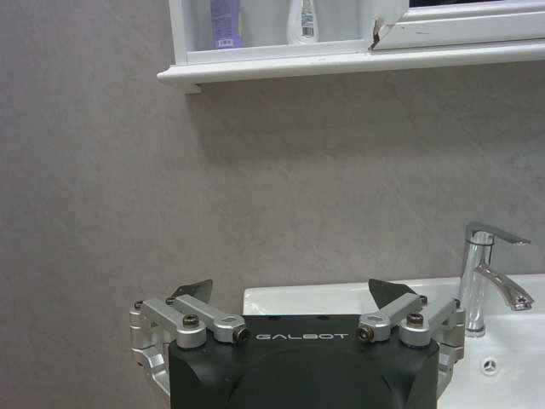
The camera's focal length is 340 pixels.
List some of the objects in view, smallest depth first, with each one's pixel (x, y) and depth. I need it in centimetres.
1. white bottle: [302, 27], 49.0 cm
2. purple bottle: [226, 14], 49.1 cm
3. chrome faucet: [479, 238], 52.6 cm
4. white sink: [505, 367], 52.9 cm
5. white wall cabinet: [356, 35], 55.7 cm

